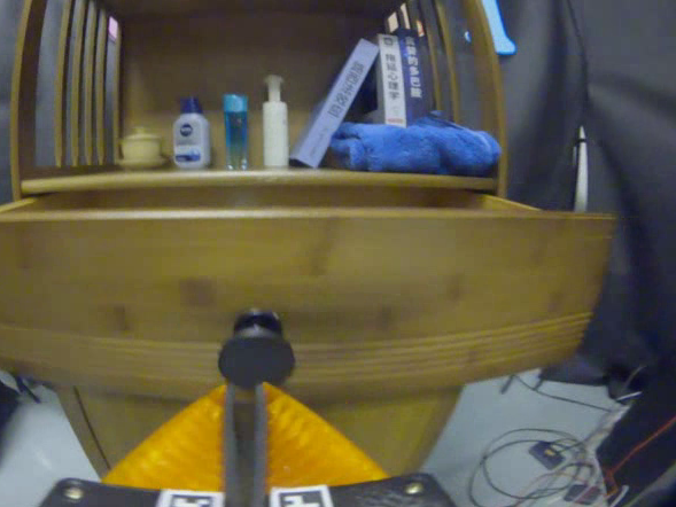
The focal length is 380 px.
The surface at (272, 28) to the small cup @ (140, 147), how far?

About 37.8 centimetres.

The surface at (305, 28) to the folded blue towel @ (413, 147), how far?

About 46.8 centimetres.

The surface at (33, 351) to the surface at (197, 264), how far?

About 10.5 centimetres.

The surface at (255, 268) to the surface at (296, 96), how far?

About 61.3 centimetres.

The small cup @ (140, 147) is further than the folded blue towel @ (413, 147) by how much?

About 15.3 centimetres further away.

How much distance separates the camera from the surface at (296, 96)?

Roughly 65.2 centimetres.

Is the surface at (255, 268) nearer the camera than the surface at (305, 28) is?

yes

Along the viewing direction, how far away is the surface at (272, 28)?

Roughly 60.0 centimetres from the viewpoint.

